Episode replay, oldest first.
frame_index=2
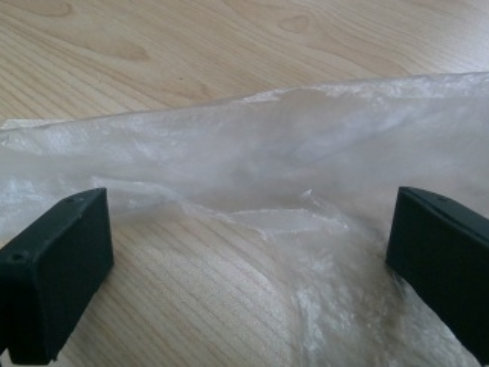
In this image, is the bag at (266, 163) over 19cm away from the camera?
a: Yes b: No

b

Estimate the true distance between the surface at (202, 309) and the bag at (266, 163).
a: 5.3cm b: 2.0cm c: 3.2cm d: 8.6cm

a

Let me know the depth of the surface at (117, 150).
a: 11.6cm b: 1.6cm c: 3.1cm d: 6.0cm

a

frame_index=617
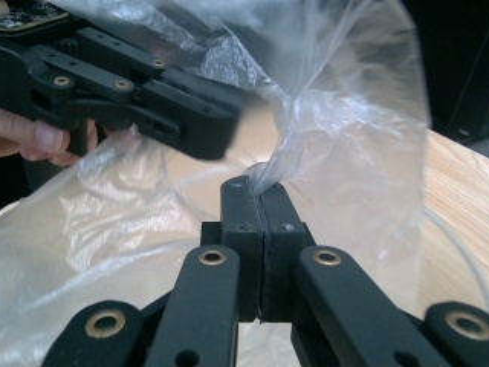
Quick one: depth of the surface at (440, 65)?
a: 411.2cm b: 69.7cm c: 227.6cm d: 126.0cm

d

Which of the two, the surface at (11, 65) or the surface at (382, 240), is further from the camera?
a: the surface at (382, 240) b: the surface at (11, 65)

a

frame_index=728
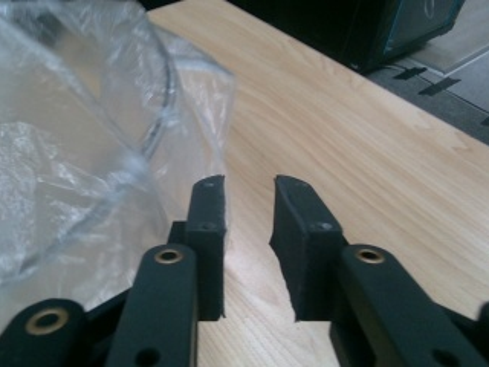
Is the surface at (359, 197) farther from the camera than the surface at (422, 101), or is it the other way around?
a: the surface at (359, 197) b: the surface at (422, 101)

b

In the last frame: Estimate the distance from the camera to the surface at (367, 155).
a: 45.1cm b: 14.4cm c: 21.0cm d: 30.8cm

d

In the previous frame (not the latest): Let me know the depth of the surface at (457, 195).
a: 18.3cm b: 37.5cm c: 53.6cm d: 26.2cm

b

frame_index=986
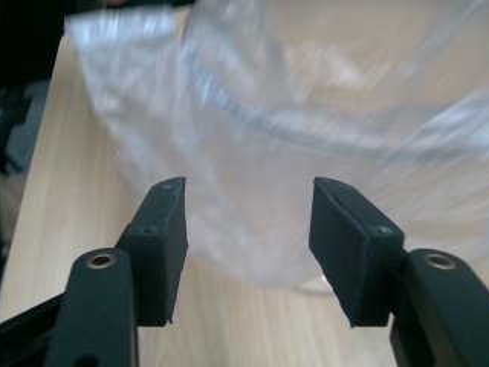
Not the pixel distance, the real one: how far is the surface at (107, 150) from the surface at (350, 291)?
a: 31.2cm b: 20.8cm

a

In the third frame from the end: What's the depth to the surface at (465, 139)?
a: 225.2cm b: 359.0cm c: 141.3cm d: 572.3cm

c

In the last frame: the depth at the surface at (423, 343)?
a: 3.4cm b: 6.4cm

b

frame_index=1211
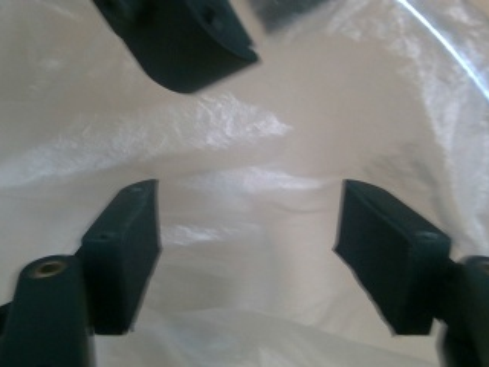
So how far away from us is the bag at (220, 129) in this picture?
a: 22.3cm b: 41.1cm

a

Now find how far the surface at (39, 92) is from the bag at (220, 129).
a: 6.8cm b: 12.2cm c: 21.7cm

b

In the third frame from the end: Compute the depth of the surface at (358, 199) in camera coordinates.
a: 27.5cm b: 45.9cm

a

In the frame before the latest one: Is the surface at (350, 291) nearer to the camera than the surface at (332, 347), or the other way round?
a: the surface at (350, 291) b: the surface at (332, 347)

a

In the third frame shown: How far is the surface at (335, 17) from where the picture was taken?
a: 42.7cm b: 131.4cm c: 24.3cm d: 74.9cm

b

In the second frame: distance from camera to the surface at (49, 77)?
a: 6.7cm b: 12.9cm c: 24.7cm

b

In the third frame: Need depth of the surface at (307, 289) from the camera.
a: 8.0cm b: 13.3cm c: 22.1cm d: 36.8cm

a

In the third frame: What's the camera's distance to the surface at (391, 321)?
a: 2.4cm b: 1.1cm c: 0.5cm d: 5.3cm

d

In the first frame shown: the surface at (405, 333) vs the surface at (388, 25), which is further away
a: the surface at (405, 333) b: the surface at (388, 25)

b

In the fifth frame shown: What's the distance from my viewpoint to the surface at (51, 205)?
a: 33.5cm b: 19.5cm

b

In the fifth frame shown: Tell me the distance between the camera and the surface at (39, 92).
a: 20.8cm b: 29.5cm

a

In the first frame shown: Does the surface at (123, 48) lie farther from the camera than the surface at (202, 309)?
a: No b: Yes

b

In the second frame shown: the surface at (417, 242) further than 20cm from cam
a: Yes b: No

a

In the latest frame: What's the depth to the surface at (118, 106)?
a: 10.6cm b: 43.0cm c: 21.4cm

c

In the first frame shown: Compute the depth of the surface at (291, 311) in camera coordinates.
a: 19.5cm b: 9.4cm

b

